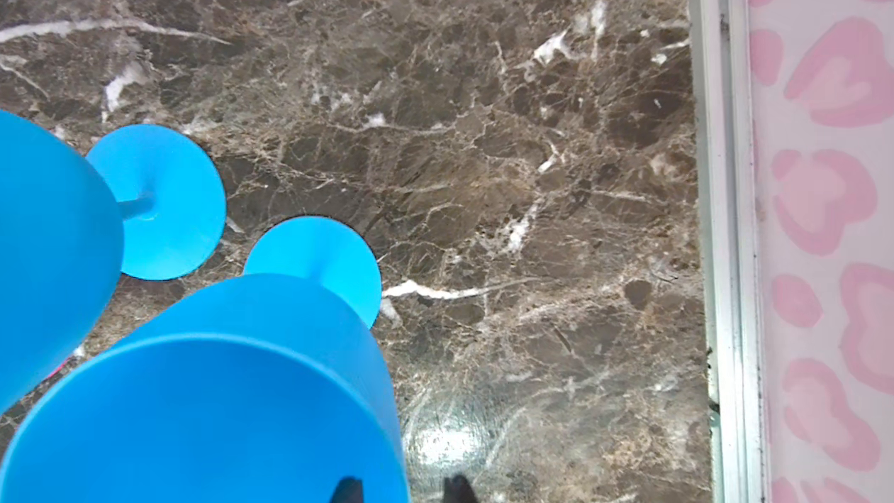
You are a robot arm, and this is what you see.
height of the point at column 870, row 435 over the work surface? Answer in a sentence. It's 1.9 cm up.
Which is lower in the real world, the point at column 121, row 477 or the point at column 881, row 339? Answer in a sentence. It's the point at column 881, row 339.
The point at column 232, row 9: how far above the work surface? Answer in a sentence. Its height is 0.0 cm.
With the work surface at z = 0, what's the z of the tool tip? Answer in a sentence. The tips are 16.9 cm up.
